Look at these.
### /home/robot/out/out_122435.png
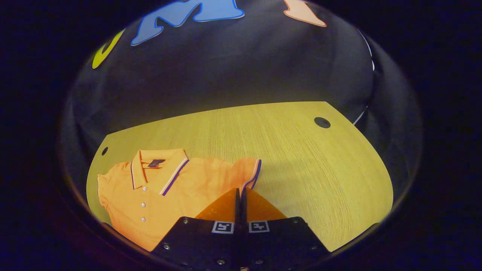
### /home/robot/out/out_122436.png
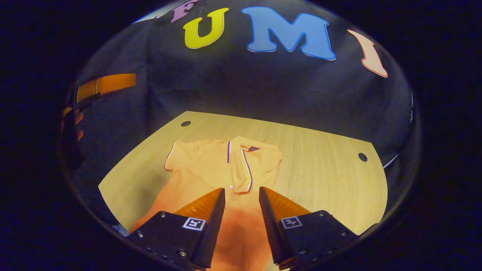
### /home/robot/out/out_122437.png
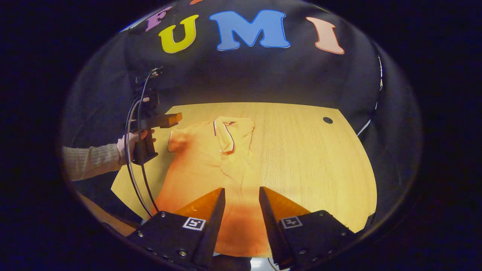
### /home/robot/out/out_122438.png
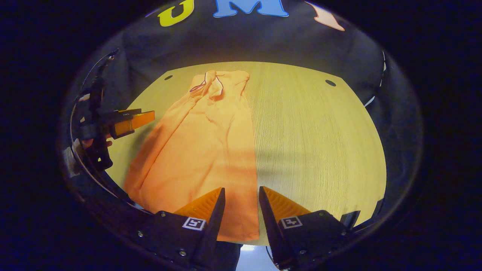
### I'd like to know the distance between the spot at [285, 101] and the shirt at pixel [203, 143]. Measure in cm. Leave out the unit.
24.3

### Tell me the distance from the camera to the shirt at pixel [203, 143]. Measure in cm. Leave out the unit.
23.7

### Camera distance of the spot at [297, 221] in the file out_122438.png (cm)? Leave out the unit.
6.1

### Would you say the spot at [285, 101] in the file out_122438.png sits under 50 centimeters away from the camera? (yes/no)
Yes.

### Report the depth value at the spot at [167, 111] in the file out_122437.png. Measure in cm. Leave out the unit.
75.7

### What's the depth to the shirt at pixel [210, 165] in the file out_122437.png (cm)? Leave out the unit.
34.6

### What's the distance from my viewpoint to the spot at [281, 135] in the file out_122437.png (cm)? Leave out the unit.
42.6

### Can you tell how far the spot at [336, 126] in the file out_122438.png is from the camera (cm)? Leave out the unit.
23.9

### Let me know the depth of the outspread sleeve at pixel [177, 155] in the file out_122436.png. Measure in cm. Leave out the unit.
36.1

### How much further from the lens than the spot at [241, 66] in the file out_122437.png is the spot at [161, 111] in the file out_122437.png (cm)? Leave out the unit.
29.6

